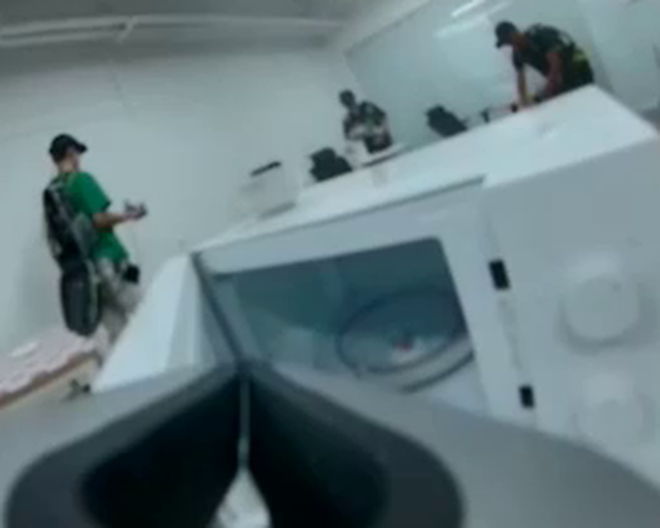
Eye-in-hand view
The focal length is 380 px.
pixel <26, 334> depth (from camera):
2.21 m
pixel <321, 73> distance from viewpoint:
5.09 m
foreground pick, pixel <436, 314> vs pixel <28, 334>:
pixel <436, 314>
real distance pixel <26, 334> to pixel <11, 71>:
2.19 m
